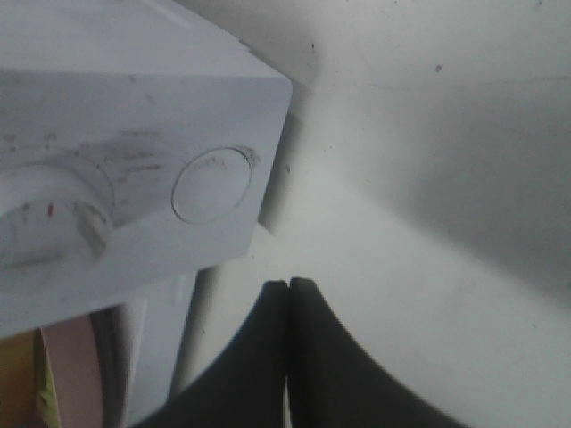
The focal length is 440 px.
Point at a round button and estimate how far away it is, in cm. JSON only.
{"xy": [211, 186], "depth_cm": 17.4}
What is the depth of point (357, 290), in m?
0.189
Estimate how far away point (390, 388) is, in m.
0.070
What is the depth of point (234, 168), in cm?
17.7
